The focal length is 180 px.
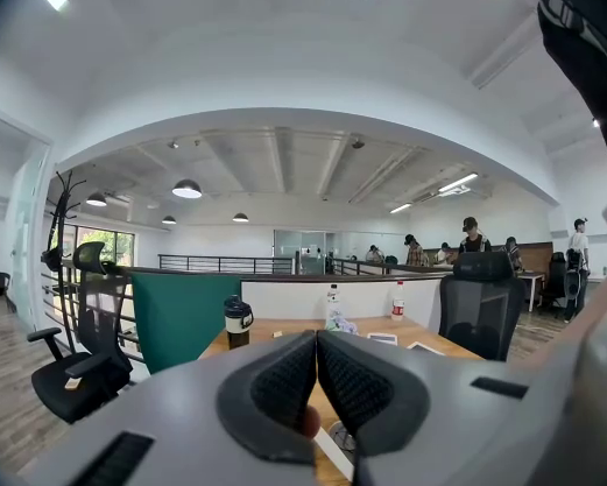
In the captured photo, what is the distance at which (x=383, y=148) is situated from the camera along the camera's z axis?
3.180 metres

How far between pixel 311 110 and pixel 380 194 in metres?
4.849

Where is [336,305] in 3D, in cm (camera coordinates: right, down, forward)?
(15.3, 29.9, 79.4)

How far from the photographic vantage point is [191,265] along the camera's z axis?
565.4 centimetres

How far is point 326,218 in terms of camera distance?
5.867 metres

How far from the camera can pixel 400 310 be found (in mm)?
839

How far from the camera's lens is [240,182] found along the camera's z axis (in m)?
4.953

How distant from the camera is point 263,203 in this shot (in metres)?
5.829

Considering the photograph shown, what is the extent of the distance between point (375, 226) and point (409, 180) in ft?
6.782

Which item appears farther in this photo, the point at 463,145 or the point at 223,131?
the point at 223,131

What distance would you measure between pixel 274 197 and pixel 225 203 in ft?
5.647

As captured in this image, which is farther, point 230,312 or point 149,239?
point 149,239

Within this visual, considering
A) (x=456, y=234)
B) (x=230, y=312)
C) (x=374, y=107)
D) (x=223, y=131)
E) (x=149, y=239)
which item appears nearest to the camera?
(x=230, y=312)

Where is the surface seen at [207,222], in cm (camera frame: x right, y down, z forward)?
(-332.9, -73.6, 571.2)

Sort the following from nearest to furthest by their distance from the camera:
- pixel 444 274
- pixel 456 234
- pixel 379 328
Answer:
pixel 379 328, pixel 444 274, pixel 456 234

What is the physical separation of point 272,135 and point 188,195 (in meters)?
1.897

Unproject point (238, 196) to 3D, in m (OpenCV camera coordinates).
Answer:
(-2.244, -1.604, 5.766)

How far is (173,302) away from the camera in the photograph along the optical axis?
83.7 cm

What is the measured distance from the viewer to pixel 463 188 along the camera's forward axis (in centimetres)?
320.0

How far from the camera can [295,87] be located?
3.471 feet

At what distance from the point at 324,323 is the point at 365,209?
568.0cm

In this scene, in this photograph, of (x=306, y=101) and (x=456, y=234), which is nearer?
(x=306, y=101)

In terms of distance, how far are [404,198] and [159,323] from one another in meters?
6.131
